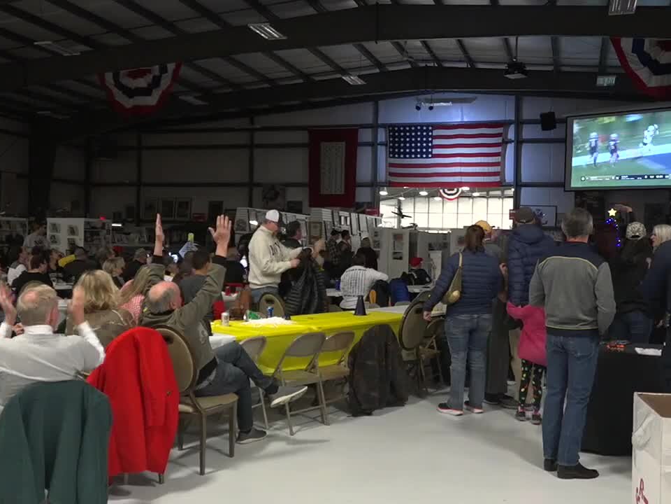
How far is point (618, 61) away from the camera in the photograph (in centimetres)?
1575

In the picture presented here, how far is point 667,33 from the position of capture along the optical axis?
33.7ft

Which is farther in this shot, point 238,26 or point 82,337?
point 238,26

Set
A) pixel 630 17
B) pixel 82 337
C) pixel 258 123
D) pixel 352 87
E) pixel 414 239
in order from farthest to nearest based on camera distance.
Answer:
pixel 258 123 → pixel 352 87 → pixel 414 239 → pixel 630 17 → pixel 82 337

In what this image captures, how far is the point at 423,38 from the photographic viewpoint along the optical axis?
37.5 ft

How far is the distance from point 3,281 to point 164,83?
29.1 feet

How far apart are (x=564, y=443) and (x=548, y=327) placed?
65 cm

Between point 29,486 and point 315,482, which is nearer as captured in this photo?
point 29,486

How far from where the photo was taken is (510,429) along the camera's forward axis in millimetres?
5771

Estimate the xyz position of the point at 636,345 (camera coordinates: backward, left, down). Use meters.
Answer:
(-4.82, -1.82, 0.56)

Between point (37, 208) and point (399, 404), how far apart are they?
49.1ft

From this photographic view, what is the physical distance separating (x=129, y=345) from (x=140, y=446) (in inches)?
20.0

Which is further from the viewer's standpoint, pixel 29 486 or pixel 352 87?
pixel 352 87

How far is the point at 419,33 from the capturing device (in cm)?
1134

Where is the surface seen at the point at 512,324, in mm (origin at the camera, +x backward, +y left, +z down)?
(-6029, -1338, 547)

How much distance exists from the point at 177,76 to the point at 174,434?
10413mm

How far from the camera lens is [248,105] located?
1883 centimetres

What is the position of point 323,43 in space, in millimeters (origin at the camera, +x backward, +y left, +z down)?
(-11921, 184, -3122)

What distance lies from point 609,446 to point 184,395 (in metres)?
2.59

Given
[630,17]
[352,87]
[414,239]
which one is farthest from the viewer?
[352,87]

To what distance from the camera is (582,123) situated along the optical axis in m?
14.6

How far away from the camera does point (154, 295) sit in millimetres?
4368

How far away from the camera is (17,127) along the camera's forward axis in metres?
20.0
